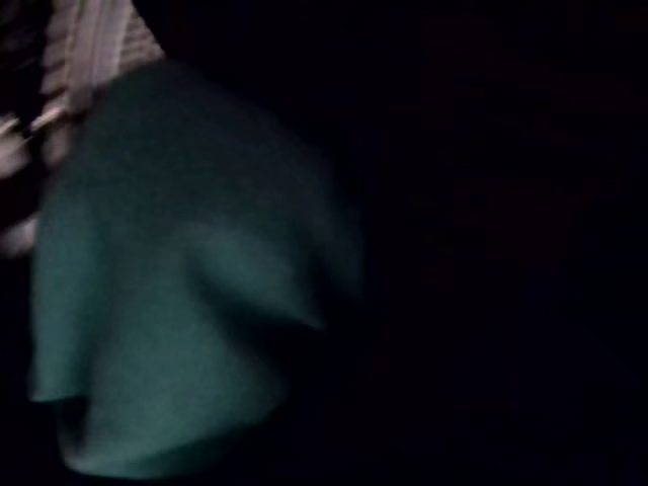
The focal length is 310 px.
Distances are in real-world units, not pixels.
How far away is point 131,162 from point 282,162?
0.03m

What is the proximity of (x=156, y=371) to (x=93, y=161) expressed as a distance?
0.05m

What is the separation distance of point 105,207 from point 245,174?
0.03 metres

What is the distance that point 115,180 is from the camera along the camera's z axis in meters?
0.06

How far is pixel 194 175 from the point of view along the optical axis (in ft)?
0.20

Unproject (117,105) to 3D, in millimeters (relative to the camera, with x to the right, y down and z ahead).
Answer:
(-46, -31, 66)

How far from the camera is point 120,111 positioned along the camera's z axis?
0.214ft

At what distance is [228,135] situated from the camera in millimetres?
62

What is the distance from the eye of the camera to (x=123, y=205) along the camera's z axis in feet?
0.21

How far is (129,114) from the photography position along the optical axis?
65 mm

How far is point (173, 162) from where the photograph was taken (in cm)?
6.2

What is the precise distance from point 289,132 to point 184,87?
2.3cm

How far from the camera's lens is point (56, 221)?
0.07 meters

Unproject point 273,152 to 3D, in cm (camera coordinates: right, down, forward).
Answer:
(-1.2, -2.0, 6.2)

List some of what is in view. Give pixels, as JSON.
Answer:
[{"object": "green cloth", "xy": [183, 285]}]
